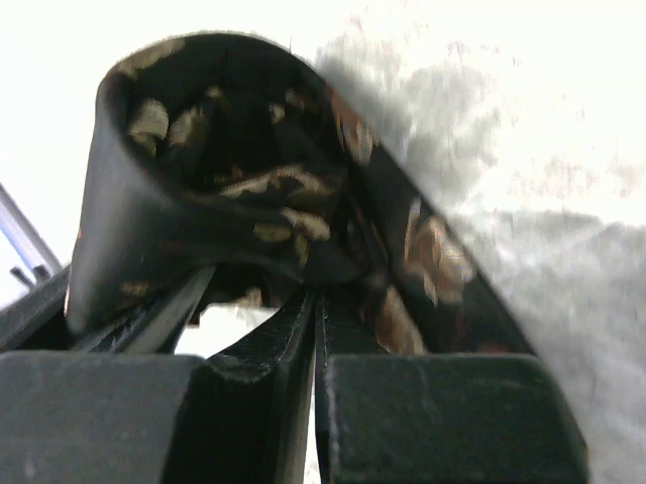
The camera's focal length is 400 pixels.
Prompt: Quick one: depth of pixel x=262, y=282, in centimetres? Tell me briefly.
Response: From the viewpoint of this photo, pixel x=262, y=282 is 13.9 centimetres away.

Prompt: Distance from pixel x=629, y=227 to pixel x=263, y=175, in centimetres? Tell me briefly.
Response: Straight-line distance, pixel x=263, y=175 to pixel x=629, y=227: 8.9 centimetres.

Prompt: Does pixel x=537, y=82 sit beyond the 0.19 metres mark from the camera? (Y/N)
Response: N

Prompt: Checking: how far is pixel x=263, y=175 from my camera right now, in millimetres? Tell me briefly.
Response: The distance from the camera to pixel x=263, y=175 is 105 millimetres.

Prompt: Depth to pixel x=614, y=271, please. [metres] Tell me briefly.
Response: The depth of pixel x=614, y=271 is 0.096 metres.

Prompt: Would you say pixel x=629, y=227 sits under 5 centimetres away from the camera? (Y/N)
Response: N

